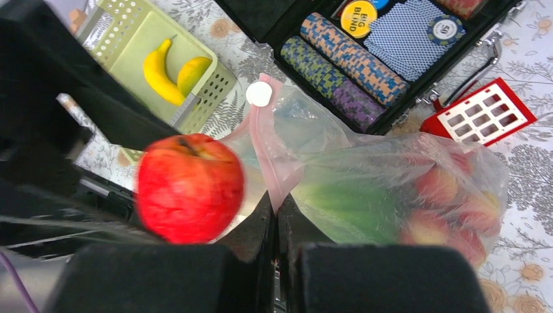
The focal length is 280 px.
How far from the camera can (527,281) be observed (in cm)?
32.1

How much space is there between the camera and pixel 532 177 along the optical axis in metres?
0.33

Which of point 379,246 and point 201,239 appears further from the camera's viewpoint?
point 201,239

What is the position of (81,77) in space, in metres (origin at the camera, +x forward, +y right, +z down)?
(0.157, -0.111, -0.047)

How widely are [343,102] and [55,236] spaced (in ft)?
1.06

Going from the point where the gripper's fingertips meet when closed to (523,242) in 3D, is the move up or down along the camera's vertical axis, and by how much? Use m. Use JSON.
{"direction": "down", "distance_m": 0.078}

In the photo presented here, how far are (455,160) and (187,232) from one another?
296 millimetres

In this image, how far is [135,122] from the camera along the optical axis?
0.18 m

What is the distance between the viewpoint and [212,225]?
0.15 meters

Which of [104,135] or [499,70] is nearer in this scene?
[104,135]

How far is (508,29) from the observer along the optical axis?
358mm

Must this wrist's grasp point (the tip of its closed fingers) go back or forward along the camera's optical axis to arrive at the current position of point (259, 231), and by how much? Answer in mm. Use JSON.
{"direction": "back", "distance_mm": 59}

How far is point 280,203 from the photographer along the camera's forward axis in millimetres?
121

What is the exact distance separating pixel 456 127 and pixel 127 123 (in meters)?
0.35

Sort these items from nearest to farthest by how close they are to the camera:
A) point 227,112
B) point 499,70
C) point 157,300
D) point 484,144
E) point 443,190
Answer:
point 157,300, point 443,190, point 484,144, point 499,70, point 227,112

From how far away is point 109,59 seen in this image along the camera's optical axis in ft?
1.89

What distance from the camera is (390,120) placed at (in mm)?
352

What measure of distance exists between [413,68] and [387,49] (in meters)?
0.04

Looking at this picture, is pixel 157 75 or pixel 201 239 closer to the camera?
pixel 201 239

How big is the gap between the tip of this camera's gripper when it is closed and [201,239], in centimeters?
5.1

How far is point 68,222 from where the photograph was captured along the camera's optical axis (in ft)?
0.45

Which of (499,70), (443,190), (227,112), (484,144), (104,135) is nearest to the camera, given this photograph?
(104,135)

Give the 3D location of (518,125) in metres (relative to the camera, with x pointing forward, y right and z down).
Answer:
(0.313, 0.269, -0.038)

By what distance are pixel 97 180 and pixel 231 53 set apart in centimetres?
36.9

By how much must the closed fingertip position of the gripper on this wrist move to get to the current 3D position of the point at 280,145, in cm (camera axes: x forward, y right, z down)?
(0.6, 0.2, -2.6)

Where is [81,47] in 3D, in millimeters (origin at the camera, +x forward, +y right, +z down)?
(160, -113, -64)

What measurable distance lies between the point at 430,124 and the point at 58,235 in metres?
0.37
